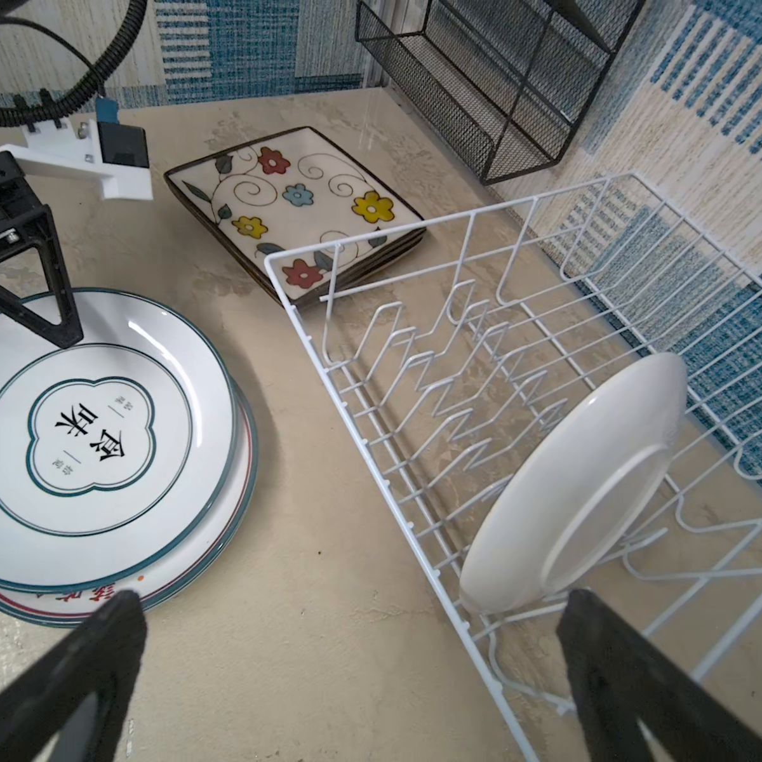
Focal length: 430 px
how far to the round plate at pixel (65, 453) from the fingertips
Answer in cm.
Distance is 31.8 cm.
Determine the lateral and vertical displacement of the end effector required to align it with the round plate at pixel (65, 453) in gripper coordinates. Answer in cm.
Move 22.1 cm left and 10.6 cm down.
